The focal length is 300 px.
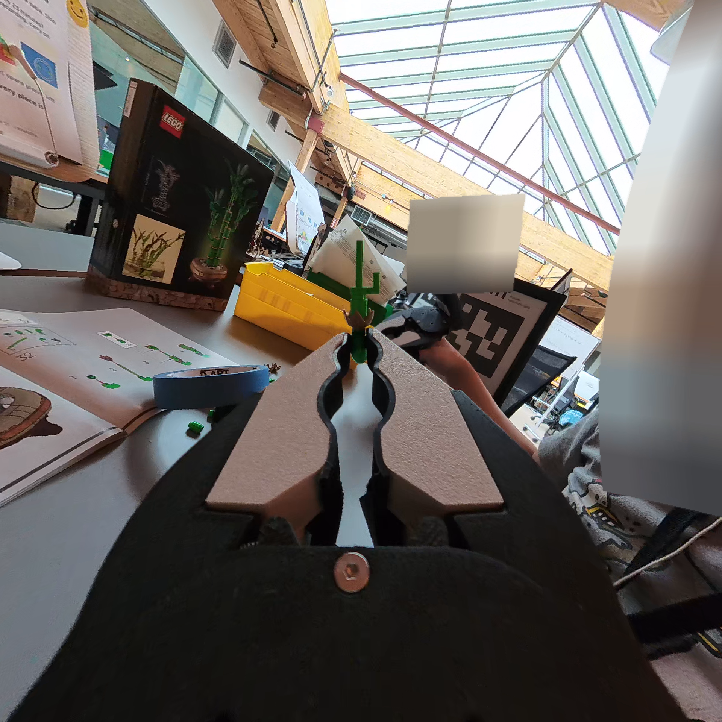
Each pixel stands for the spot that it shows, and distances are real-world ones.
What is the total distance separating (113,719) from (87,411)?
259mm

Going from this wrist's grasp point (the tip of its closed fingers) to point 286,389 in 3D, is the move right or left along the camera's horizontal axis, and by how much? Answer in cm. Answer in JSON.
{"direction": "left", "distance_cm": 2.3}

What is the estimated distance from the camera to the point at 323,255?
3.021 feet

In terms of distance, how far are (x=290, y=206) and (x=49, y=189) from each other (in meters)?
2.911

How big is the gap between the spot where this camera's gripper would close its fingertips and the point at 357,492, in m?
0.207

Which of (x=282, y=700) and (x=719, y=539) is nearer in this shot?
(x=282, y=700)

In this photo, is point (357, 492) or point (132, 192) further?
point (132, 192)

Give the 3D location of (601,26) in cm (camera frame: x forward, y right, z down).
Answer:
(404.1, 320.8, -446.7)

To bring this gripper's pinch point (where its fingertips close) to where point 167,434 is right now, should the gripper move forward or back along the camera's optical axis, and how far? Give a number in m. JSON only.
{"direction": "forward", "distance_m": 0.097}

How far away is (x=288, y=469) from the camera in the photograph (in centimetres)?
7.1

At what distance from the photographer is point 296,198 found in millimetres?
1419

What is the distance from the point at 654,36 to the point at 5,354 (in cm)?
638.5

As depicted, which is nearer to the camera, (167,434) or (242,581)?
(242,581)

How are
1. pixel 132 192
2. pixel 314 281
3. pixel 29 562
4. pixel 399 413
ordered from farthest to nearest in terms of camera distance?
pixel 314 281, pixel 132 192, pixel 29 562, pixel 399 413

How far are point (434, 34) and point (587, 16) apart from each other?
83.59 inches

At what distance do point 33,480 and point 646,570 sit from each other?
0.413 meters

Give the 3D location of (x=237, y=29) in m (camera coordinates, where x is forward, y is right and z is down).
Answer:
(4.779, -1.943, -5.236)

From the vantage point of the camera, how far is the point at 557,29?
4.383 metres

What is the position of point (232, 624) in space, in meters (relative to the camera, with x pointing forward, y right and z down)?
(0.045, -0.019, 0.039)

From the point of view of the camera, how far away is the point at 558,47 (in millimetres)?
4601

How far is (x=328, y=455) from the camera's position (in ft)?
0.245

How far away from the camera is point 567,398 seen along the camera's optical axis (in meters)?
4.399

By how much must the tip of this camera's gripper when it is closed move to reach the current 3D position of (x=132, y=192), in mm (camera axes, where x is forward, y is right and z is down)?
(222, -282, -195)

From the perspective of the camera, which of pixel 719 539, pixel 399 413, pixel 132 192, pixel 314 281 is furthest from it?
pixel 314 281

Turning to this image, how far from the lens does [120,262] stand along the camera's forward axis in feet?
1.322

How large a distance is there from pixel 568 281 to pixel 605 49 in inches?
238.70

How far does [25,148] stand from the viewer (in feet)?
0.988
